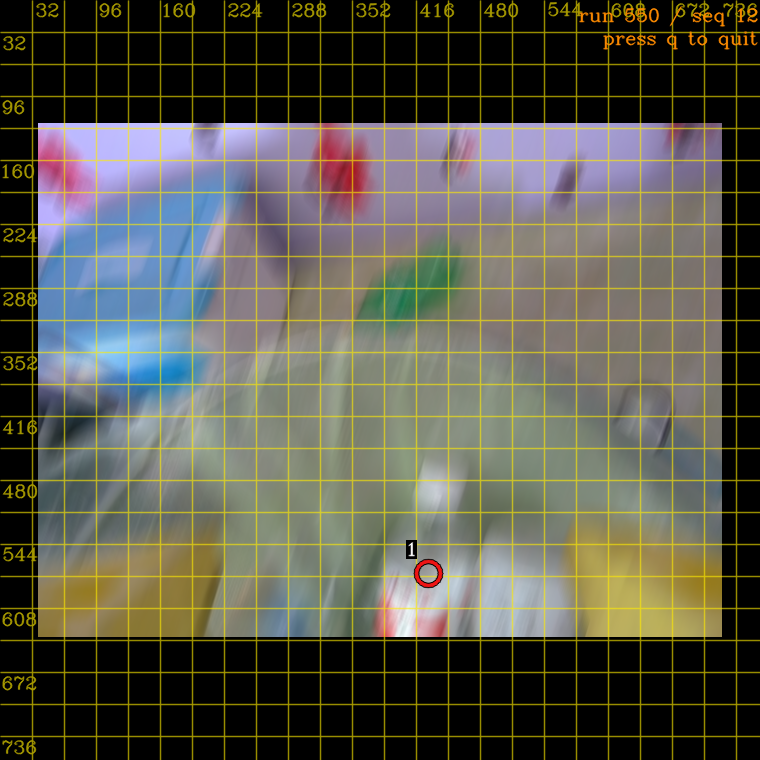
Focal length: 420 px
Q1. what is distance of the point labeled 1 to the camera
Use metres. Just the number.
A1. 0.273

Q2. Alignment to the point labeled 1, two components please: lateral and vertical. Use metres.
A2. right 0.028, then down 0.157

